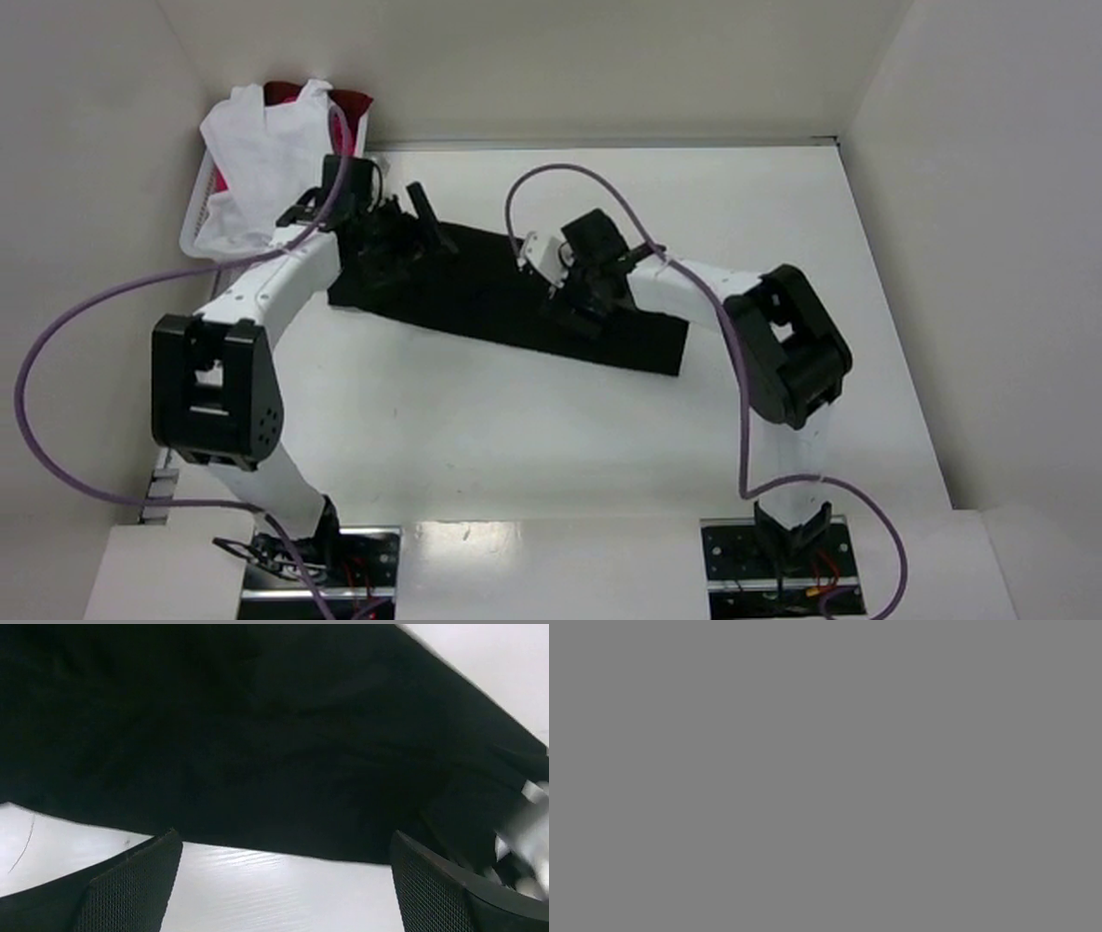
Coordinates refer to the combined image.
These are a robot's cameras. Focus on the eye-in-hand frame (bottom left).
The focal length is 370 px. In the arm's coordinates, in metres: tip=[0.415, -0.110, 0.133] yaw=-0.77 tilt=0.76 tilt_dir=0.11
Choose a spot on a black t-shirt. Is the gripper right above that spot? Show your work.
Black t-shirt: at (233, 708)
Where the gripper would land: (202, 773)
Offset right in the picture ≈ 0.025 m
Offset up in the picture ≈ 0.041 m
Picture right, in the arm's axes = (cos(yaw), sin(yaw)) = (cos(-0.77), sin(-0.77)) = (0.718, -0.696)
Picture up, in the arm's axes = (-sin(yaw), cos(yaw)) = (0.696, 0.718)
Move = offset right × picture right + offset up × picture up = 0.025 × (0.718, -0.696) + 0.041 × (0.696, 0.718) = (0.046, 0.012) m
Goal = tip + move = (0.415, -0.110) + (0.046, 0.012) = (0.461, -0.098) m
Distance to move = √(0.046² + 0.012²) = 0.048 m
Lined up (within 0.02 m)? 0.048 ≥ 0.02, so no
